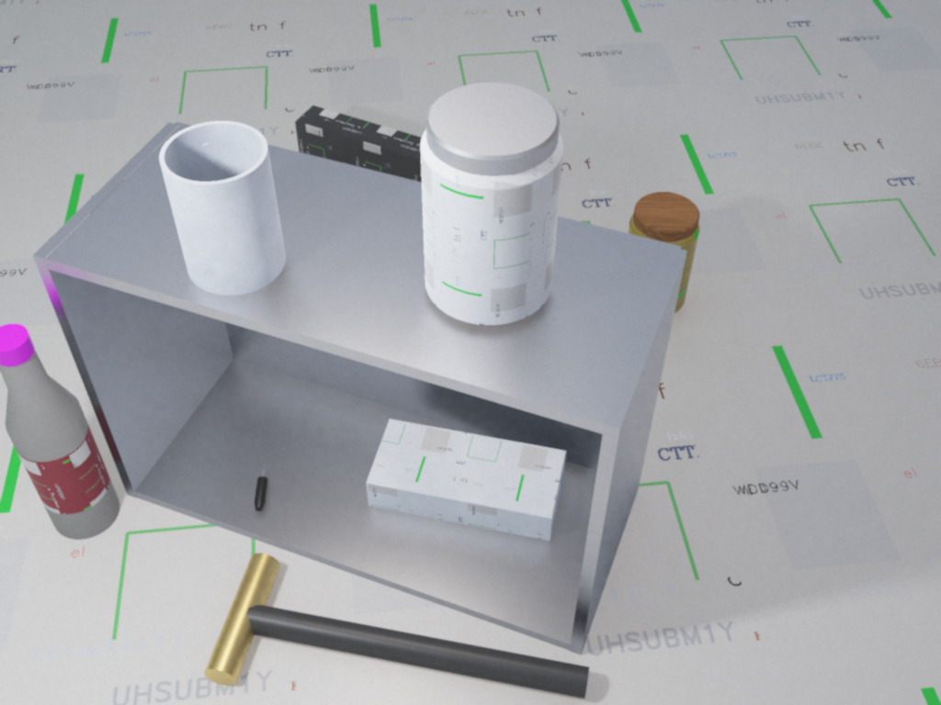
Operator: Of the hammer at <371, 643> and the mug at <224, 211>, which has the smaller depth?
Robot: The mug.
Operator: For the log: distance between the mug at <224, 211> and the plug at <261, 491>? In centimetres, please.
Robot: About 35.3 centimeters.
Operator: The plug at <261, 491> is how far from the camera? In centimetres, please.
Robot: About 96.0 centimeters.
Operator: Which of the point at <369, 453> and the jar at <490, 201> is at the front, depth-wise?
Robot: The jar at <490, 201>.
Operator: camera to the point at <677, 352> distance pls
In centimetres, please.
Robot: About 111.1 centimeters.
